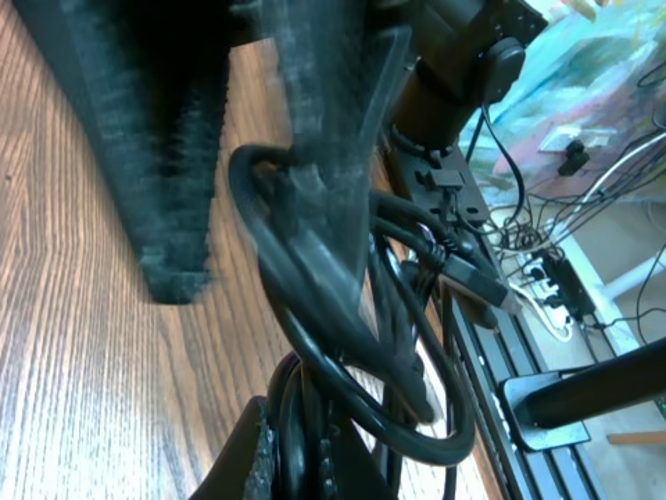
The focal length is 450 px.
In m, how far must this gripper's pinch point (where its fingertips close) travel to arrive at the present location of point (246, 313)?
0.221

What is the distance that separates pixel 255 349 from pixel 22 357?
0.139 metres

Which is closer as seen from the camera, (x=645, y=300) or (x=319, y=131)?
(x=319, y=131)

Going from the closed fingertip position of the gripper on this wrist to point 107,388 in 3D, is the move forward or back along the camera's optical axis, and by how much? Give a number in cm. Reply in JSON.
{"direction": "forward", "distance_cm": 16.4}

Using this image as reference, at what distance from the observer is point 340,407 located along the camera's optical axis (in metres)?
0.082

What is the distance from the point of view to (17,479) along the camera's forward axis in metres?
0.223

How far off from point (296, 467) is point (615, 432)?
1722 mm

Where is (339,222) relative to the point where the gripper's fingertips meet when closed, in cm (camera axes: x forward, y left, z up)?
(-1.8, -0.8, 3.8)

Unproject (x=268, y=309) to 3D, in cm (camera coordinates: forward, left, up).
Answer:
(31.4, 4.6, -4.1)

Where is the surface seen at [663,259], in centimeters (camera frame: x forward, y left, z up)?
(144.1, -101.0, -2.8)

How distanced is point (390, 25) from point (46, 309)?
0.274 metres

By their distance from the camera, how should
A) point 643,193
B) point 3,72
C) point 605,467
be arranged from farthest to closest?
1. point 643,193
2. point 605,467
3. point 3,72

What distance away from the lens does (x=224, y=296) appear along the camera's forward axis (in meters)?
0.311

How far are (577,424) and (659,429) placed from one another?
153.8 cm

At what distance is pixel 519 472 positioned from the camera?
0.952ft

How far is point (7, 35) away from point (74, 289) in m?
0.270

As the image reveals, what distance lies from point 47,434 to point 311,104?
0.859ft

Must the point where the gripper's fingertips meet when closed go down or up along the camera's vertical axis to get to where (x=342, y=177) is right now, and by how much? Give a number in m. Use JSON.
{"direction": "up", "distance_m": 0.046}

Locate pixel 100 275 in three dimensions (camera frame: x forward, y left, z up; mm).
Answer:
(293, 156, -17)

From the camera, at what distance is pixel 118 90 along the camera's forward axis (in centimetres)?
7.6

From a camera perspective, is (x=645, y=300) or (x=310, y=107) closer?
(x=310, y=107)

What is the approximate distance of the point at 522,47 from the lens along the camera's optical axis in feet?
0.998

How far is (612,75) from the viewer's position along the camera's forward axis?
4.082ft

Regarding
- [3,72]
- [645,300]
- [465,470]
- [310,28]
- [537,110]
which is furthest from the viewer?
[645,300]

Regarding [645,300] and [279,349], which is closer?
[279,349]

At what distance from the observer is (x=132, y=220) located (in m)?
0.079

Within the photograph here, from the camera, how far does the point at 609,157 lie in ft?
5.099
